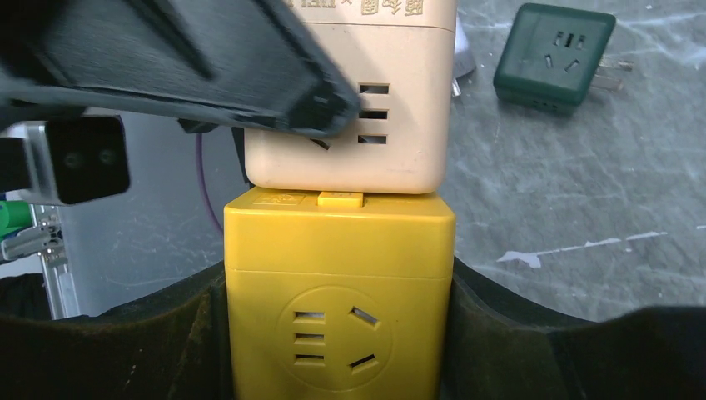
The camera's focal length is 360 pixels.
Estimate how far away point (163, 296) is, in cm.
8.4
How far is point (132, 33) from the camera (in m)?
0.082
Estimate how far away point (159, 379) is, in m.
0.064
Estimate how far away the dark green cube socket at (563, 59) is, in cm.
21.9
